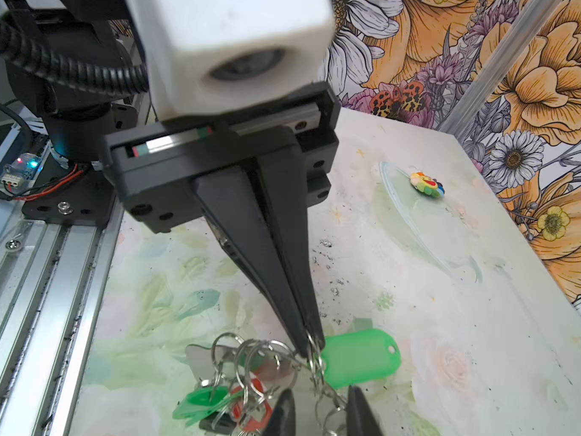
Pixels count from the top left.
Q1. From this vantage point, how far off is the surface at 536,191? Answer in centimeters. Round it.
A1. 57 centimeters

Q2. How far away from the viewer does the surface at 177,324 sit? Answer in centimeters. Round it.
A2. 28 centimeters

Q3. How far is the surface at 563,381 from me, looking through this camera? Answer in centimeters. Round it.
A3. 35 centimeters

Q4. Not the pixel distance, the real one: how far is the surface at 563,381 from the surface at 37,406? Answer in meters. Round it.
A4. 0.60 meters

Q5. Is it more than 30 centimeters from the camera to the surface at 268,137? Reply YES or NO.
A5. NO

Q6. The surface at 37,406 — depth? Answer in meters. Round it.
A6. 0.23 meters

